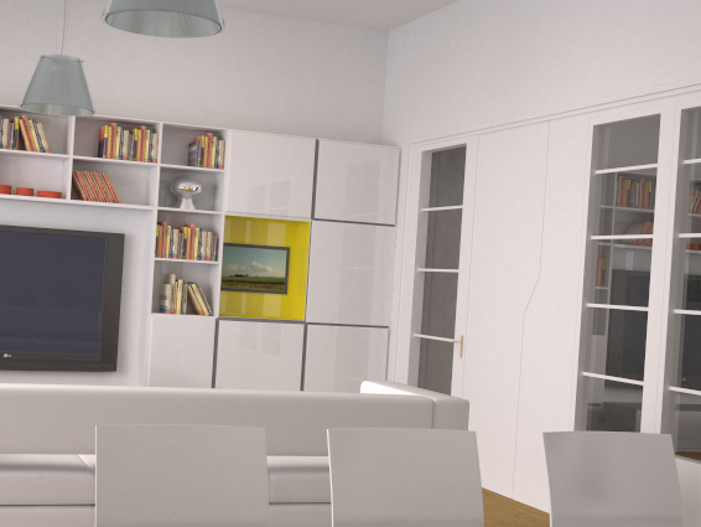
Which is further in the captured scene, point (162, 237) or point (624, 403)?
point (162, 237)

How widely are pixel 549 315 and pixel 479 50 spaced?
214 cm

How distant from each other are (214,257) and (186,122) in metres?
1.14

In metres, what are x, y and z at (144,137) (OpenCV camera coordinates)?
(-1.58, -0.97, 8.32)

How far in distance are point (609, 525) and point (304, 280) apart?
220 inches

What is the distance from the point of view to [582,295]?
675 cm

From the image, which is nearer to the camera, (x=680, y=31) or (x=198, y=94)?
(x=680, y=31)

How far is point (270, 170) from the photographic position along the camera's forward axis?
8634 mm

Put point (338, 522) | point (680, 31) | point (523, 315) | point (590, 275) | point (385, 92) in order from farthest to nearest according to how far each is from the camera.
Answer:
point (385, 92) → point (523, 315) → point (590, 275) → point (680, 31) → point (338, 522)

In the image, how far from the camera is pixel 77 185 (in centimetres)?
812

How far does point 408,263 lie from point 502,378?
1.66 m

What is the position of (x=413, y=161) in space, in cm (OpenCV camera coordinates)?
(49, -81, 888)

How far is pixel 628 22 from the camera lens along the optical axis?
6.52 metres

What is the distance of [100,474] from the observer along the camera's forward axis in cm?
279

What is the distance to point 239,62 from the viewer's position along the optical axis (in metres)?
8.93

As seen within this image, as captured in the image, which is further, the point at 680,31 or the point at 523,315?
the point at 523,315

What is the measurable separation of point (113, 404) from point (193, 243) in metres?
4.23

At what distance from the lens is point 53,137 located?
8.23 metres

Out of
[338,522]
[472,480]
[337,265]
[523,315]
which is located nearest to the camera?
[338,522]

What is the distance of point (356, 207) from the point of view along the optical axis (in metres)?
8.93

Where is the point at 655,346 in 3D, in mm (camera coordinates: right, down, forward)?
(1642, 451, 6120)

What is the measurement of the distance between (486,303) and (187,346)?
231 centimetres

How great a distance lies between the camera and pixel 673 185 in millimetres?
6085
